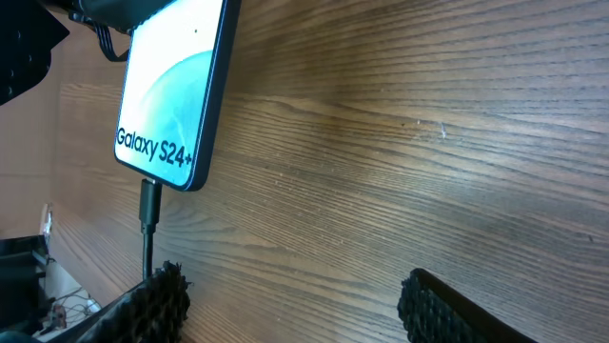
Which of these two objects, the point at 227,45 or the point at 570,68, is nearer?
the point at 227,45

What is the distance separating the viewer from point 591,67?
0.644ft

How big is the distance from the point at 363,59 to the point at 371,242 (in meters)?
0.168

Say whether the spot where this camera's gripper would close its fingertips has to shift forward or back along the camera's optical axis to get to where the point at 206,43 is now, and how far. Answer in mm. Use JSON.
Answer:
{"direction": "forward", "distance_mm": 24}

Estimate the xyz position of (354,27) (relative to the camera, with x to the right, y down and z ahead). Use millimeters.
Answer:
(50, -135, 291)

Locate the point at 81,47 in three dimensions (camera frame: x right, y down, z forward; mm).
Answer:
(-475, -264, 658)

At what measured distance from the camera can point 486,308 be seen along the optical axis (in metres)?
0.228

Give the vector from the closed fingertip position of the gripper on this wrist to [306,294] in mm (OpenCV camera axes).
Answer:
(5, 95, 226)

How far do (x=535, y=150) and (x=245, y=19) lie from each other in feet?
1.071

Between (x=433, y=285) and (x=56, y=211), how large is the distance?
899 millimetres

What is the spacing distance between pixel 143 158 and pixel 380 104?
0.204m

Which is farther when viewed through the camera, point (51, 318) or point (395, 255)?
point (51, 318)

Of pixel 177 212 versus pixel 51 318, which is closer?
pixel 177 212

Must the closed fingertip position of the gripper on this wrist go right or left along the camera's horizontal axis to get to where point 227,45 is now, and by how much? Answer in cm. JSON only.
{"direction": "left", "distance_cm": 2.9}

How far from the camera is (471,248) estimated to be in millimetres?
235

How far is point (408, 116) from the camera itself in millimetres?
262

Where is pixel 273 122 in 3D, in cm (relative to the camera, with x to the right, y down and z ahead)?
(-3.2, -5.3, 34.6)

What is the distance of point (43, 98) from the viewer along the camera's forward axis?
0.704 m

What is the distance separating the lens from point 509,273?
0.220m

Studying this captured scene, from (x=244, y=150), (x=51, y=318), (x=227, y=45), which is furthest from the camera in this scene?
(x=51, y=318)

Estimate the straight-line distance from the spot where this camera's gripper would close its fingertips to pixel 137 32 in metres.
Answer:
0.147

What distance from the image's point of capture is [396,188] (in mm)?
268

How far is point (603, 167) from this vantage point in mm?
193

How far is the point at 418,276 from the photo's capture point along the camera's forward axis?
0.290ft

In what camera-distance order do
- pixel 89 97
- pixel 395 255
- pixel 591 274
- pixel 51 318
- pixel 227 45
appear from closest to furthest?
1. pixel 227 45
2. pixel 591 274
3. pixel 395 255
4. pixel 89 97
5. pixel 51 318

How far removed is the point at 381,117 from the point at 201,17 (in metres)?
0.190

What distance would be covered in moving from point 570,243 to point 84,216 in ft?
2.529
